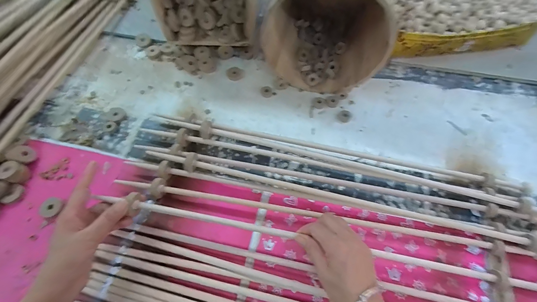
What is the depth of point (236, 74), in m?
0.575
